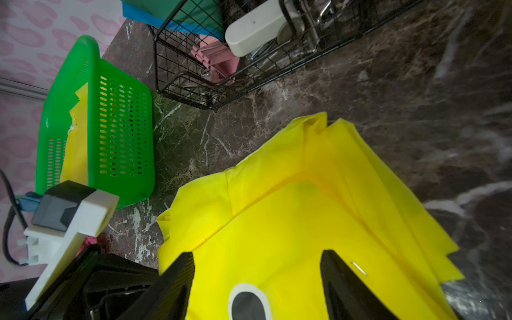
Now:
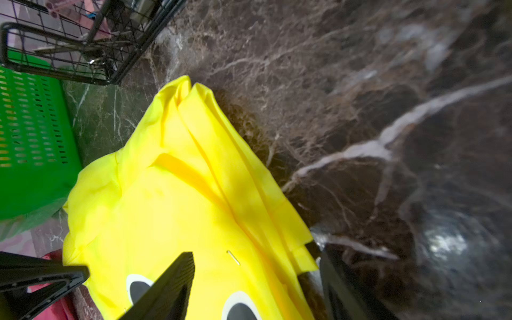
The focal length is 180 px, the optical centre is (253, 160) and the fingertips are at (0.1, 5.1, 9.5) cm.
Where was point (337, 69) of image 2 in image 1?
[425, 145]
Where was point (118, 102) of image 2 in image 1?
[210, 123]
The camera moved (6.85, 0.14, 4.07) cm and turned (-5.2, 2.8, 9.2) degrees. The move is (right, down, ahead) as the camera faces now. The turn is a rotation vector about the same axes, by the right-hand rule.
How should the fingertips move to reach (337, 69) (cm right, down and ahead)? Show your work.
Match in image 1: (425, 145)
Lens distortion: small
Without the rotation = (425, 145) rotated by (5.2, -2.8, -9.2) degrees = (406, 103)
Parallax in x = 406 − 337 = 69 px
Pixels from centre = 406 − 253 = 153 px
Depth = (focal length × move right − pixels from centre × move ahead) / parallax = (180 × 6.85 − 153 × 4.07) / 69 = (1233 − 622.71) / 69 = 610.29 / 69 = 8.8 cm
Right of the camera ≈ 4.1 cm
Down from the camera ≈ -4.1 cm
From the fingertips = (right, down, depth) − fingertips = (4.1, -4.1, 8.8) − (0.1, 5.1, 9.5) = (4.0, -9.2, -0.7) cm
Between the fingers? no
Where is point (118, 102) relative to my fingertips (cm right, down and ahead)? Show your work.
Match in image 1: (210, 123)
Lens distortion: small
Without the rotation = (210, 123) rotated by (5.2, -2.8, -9.2) degrees = (193, 113)
Parallax in x = 193 − 118 = 75 px
Pixels from centre = 193 − 253 = -60 px
Depth = (focal length × move right − pixels from centre × move ahead) / parallax = (180 × 6.85 − (-60) × 4.07) / 75 = (1233 − (-244.2)) / 75 = 1477.2 / 75 = 19.7 cm
Right of the camera ≈ -14.9 cm
Down from the camera ≈ -5.9 cm
From the fingertips = (right, down, depth) − fingertips = (-14.9, -5.9, 19.7) − (0.1, 5.1, 9.5) = (-15.0, -11.0, 10.2) cm
Between the fingers? no
